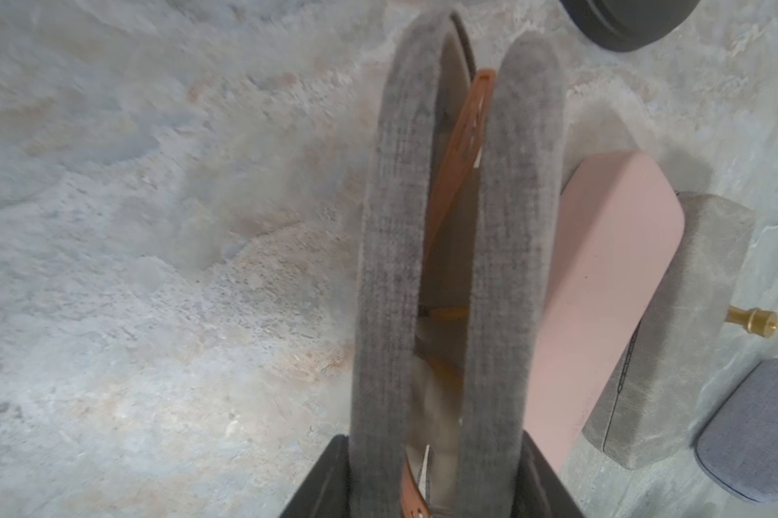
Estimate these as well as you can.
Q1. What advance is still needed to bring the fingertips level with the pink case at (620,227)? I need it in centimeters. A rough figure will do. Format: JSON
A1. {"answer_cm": 9}

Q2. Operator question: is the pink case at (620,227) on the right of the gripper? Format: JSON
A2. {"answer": true}

